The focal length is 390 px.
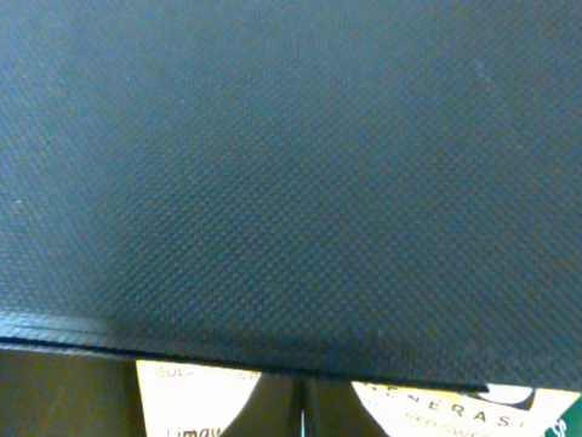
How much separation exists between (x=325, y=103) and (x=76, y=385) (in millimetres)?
84

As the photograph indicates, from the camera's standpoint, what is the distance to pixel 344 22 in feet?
0.187

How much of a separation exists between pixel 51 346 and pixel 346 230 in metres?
0.041

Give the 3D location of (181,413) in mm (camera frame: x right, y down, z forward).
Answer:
(-36, 64, 130)

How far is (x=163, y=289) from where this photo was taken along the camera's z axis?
5.0 cm

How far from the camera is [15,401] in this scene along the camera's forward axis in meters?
0.072

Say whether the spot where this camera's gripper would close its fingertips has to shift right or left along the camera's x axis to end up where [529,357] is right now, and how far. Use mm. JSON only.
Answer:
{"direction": "right", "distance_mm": 26}

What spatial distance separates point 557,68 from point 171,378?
0.416 feet

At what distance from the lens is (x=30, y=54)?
0.062 meters

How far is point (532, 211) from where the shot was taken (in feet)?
0.156

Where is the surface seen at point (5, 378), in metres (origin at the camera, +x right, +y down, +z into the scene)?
(-0.049, 0.028, 0.068)

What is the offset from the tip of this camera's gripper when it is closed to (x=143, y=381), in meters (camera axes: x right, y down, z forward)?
(-0.049, 0.018, 0.032)

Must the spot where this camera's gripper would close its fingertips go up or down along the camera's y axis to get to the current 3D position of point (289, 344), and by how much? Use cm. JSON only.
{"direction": "up", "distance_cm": 1.9}

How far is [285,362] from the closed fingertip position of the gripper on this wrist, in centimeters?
5.1

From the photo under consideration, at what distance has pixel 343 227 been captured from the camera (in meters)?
0.050

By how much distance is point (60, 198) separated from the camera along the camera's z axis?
5.5 centimetres

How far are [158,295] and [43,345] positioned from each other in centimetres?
1.7

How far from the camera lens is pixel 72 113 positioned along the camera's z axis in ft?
0.192

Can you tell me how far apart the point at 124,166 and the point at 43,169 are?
12 millimetres

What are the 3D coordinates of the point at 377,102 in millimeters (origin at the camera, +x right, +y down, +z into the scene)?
(12, -16, 53)

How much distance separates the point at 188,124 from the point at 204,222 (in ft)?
0.048

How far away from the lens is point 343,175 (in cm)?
5.1
